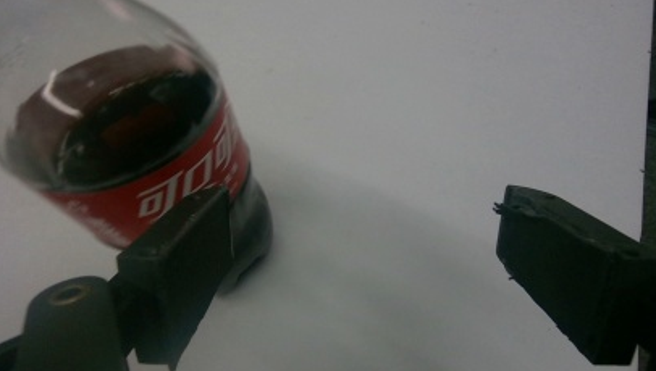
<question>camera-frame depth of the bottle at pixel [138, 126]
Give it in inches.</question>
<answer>3.9 inches</answer>
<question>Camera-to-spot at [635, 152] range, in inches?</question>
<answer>7.9 inches</answer>
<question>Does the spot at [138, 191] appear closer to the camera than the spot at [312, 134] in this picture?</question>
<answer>yes</answer>
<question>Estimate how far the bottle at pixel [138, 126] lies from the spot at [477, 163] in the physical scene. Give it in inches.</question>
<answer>6.9 inches</answer>
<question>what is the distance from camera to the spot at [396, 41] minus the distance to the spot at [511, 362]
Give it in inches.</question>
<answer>5.0 inches</answer>
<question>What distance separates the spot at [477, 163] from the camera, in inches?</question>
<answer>8.0 inches</answer>
